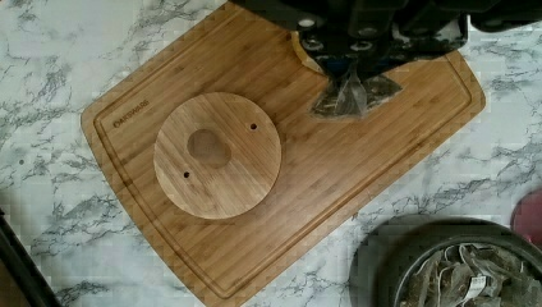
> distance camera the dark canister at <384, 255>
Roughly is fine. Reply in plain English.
The range from the camera to the dark canister at <384, 255> is 34 cm.
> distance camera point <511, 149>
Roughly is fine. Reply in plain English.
The range from the camera to point <511, 149> is 46 cm.
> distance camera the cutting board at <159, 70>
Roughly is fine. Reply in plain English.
The range from the camera to the cutting board at <159, 70> is 49 cm.
